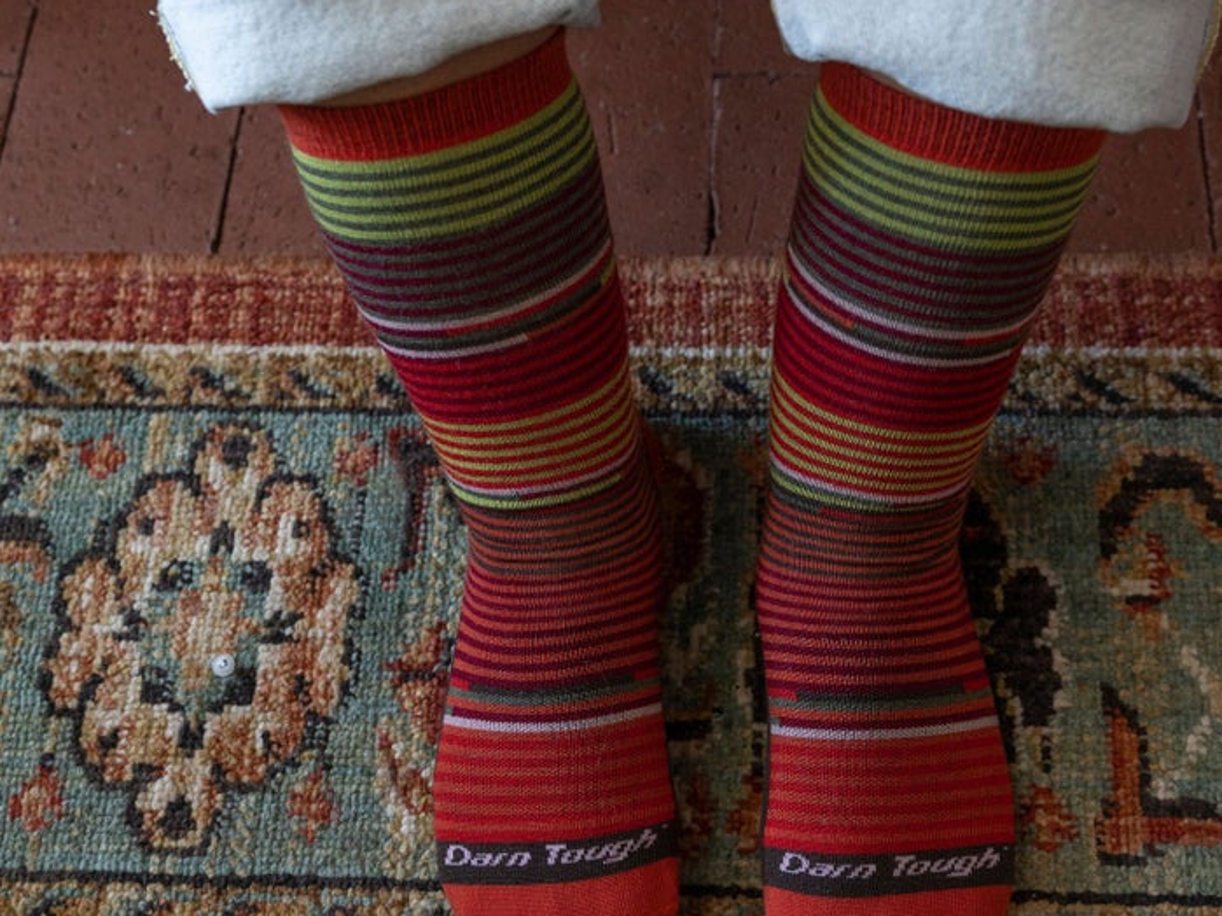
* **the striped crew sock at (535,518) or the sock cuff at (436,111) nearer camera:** the sock cuff
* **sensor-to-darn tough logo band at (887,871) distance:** 83.2 cm
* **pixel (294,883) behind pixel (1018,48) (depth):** 23.3 cm
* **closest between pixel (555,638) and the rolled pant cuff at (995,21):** the rolled pant cuff at (995,21)
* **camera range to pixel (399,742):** 89.9 cm
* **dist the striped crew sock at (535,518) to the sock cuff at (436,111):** 20.0 cm
